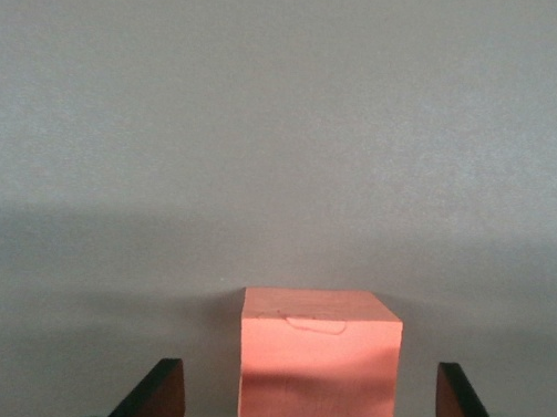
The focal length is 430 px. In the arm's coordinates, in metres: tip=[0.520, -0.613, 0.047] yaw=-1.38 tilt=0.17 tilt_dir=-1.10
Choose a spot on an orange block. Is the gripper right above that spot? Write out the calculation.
Orange block: at (318, 379)
Going straight down, the gripper lands at: (310, 386)
Offset right in the picture ~ 0.002 m
Offset up in the picture ~ 0.006 m
Picture right, in the arm's axes = (cos(yaw), sin(yaw)) = (cos(-1.38), sin(-1.38)) = (0.190, -0.982)
Picture up, in the arm's axes = (-sin(yaw), cos(yaw)) = (0.982, 0.190)
Move = offset right * picture right + offset up * picture up = 0.002 * (0.190, -0.982) + 0.006 * (0.982, 0.190) = (0.006, -0.001) m
New position = tip + move = (0.520, -0.613) + (0.006, -0.001) = (0.526, -0.614) m
Length of the move = sqrt(0.006**2 + (-0.001)**2) = 0.006 m
Lined up (within 0.02 m)? 0.006 < 0.02, so yes
